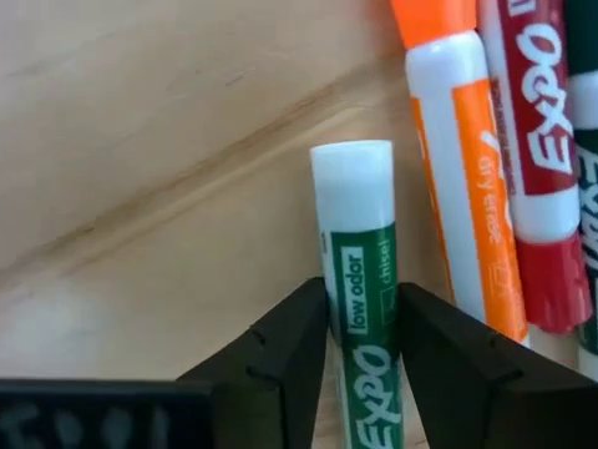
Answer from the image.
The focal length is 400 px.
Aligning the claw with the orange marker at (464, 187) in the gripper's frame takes 0.8 inches to the right and 1.3 inches up.
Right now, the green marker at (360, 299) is 0.8 inches from the gripper tips.
